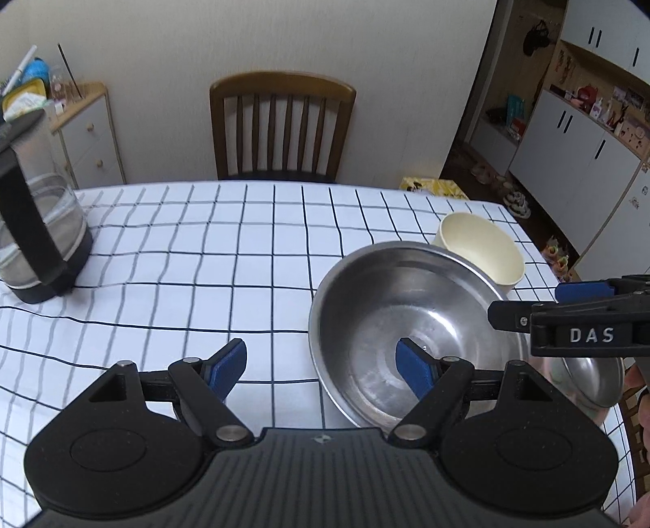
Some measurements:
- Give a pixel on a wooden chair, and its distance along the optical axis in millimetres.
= x=282, y=126, 941 mm
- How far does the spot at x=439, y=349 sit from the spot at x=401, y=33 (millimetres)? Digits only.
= 957
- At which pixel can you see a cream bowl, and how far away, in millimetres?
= x=482, y=250, 350 mm
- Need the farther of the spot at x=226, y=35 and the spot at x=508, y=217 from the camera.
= spot at x=226, y=35
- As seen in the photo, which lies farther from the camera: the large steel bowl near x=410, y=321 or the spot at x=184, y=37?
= spot at x=184, y=37
